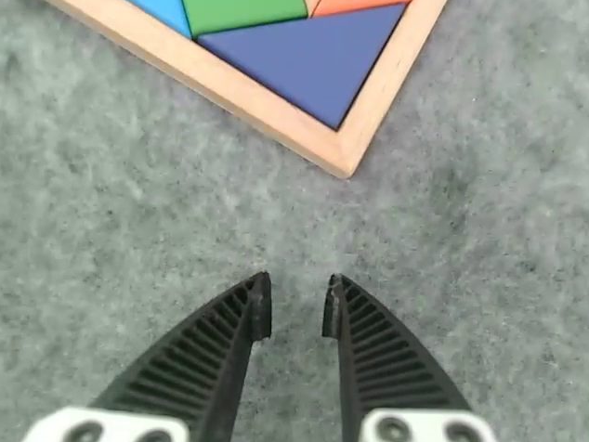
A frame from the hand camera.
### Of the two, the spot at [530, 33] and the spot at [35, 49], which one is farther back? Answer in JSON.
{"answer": "spot at [530, 33]"}

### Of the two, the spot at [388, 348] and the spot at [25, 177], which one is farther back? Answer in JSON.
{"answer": "spot at [25, 177]"}

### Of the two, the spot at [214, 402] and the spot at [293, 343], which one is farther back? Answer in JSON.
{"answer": "spot at [293, 343]"}

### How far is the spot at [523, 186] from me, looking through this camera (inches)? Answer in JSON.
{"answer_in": 6.2}

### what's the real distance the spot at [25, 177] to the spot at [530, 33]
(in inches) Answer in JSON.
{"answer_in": 7.2}

